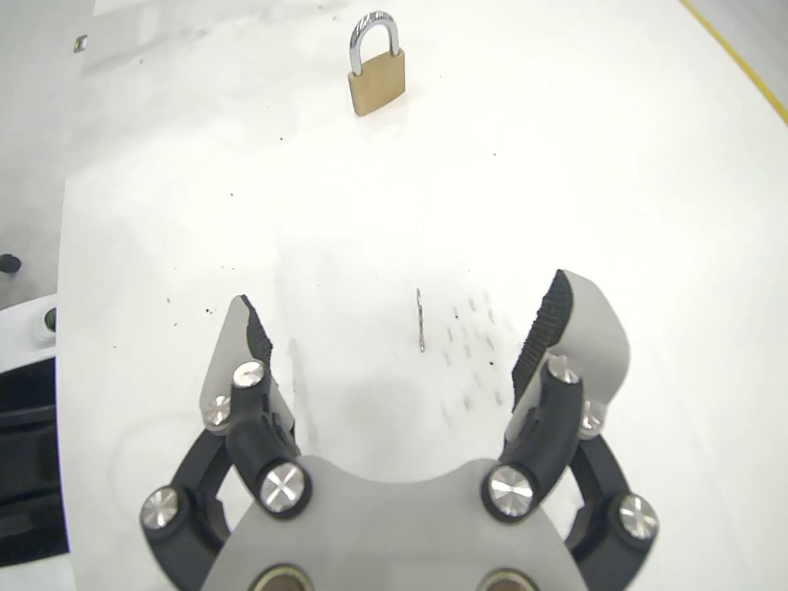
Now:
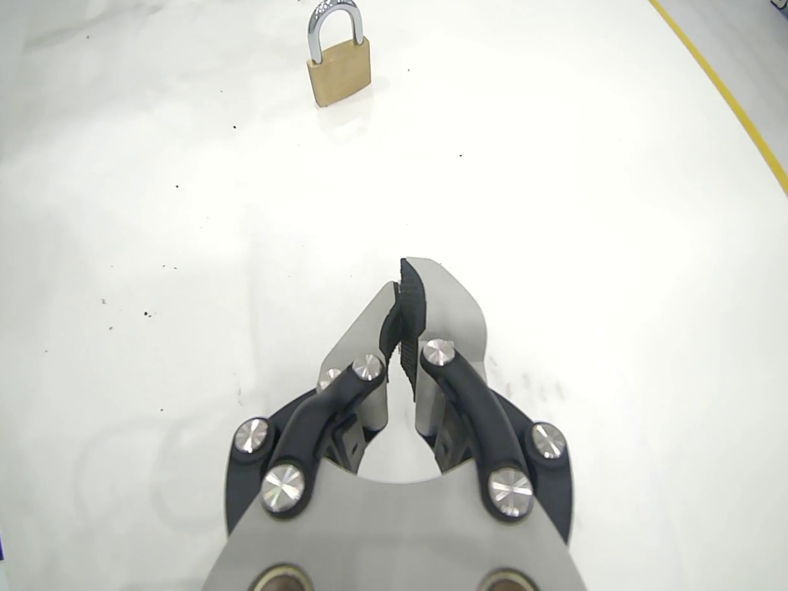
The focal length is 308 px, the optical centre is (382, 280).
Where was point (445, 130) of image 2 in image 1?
[479, 132]
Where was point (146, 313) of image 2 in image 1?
[208, 310]
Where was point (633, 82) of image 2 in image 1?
[666, 76]
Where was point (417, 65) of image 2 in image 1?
[450, 72]
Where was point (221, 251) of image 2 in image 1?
[273, 252]
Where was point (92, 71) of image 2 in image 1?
[148, 93]
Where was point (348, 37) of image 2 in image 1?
[385, 49]
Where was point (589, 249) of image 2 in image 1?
[630, 241]
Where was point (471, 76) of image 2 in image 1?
[503, 79]
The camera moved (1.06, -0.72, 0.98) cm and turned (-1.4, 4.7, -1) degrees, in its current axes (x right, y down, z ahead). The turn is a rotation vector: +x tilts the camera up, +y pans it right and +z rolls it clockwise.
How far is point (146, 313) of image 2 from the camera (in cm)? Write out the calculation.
Same point in image 1: (208, 310)
Lens distortion: too large to triangulate
Estimated depth ≈ 17.6 cm
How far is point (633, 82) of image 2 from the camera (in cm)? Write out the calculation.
Same point in image 1: (666, 76)
Lens distortion: too large to triangulate
Estimated depth ≈ 23.6 cm
